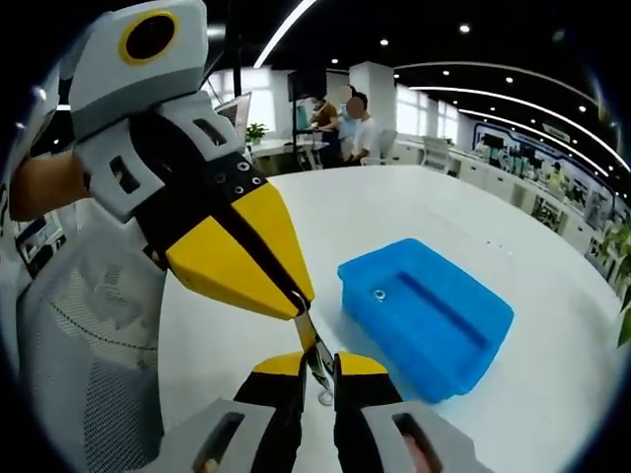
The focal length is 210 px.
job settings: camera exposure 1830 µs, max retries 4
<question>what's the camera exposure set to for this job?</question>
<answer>1830 µs</answer>
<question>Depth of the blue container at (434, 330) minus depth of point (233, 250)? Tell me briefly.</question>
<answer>by 13 cm</answer>
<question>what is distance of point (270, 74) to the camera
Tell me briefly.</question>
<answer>Somewhere near 289 cm.</answer>
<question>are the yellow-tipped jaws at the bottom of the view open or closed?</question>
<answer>they look nearly closed, with just a narrow gap between the tips.</answer>
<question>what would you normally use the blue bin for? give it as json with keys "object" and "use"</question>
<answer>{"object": "blue bin", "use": "holding and sorting small items"}</answer>
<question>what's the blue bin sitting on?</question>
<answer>the blue bin is sitting on a white table.</answer>
